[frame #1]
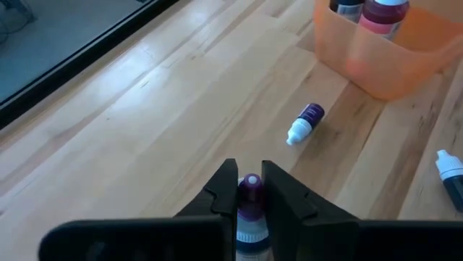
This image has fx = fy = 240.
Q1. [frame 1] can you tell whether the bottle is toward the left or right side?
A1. Right

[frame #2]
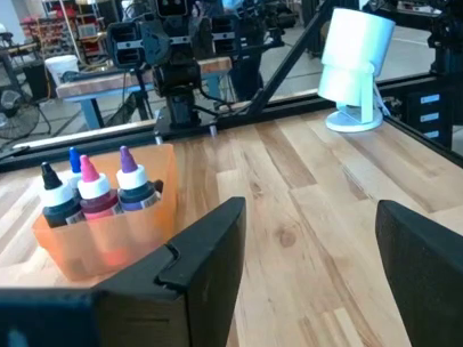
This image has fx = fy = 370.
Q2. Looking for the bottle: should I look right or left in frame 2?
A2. Left

